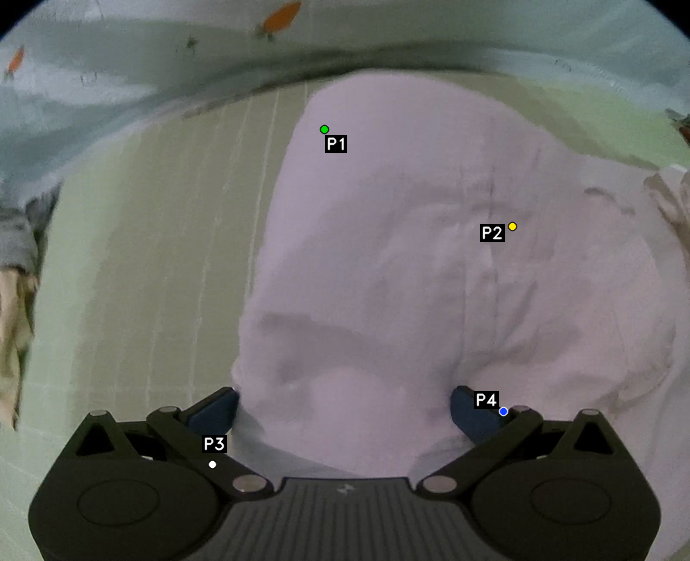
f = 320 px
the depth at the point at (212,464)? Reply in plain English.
I'd say 66 mm.

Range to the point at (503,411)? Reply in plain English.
I'd estimate 97 mm.

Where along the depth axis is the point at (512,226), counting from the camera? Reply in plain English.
That's 148 mm.

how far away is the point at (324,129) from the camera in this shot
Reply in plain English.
It's roughly 165 mm from the lens.

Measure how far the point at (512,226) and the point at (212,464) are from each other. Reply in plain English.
Best guess: 167 mm.

